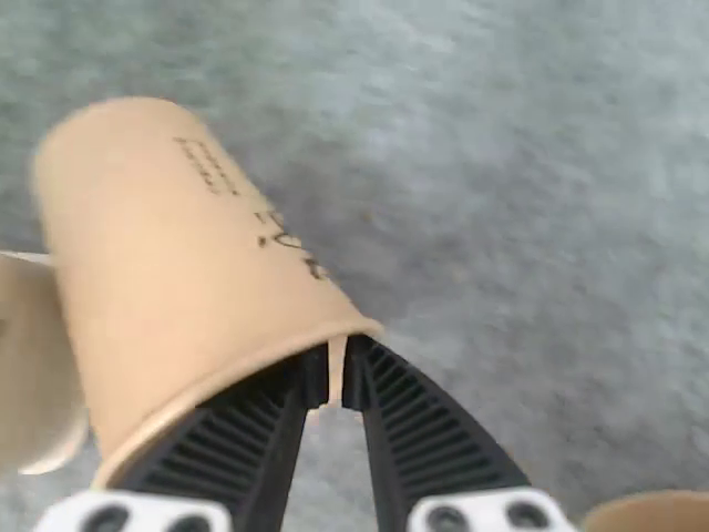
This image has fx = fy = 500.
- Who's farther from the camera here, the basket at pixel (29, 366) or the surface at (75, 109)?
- the surface at (75, 109)
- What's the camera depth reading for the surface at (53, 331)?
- 146 mm
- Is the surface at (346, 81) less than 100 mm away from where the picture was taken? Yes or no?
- no
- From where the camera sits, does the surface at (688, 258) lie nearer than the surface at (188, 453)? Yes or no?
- no
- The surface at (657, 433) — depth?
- 177 mm
